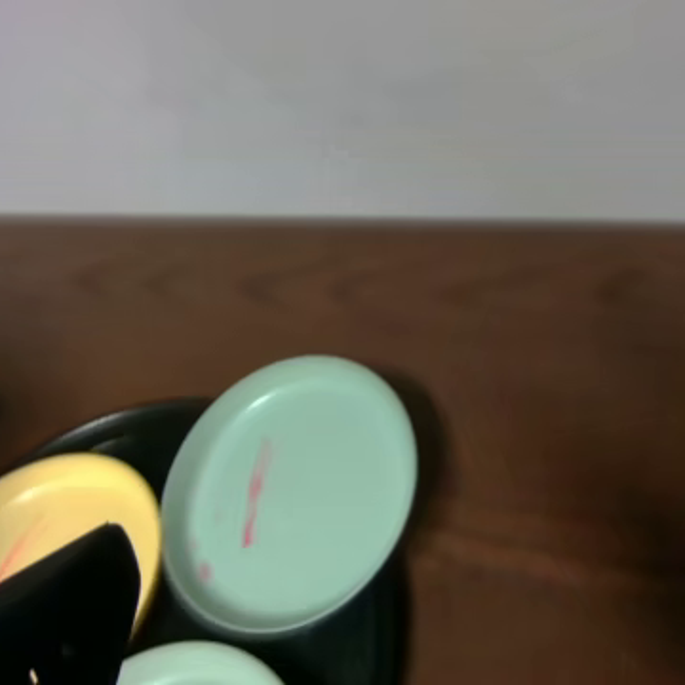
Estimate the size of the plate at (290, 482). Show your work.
Actual span ≈ 19.0 cm
Edge pixels: (221, 629), (354, 363)
Span in pixels = √((354 - 221)² + (629 - 363)²) = 297 px
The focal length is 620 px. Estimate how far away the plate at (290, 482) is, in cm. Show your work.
Distance = focal length × actual span / span in pixels = 620 × 19.0 / 297 = 39.7 cm
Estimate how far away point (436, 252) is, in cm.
60.4
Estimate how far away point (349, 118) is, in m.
0.56
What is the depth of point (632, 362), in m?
0.48
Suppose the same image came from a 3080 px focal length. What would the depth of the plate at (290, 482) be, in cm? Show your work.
Distance = focal length × actual span / span in pixels = 3080 × 19.0 / 297 = 197.0 cm
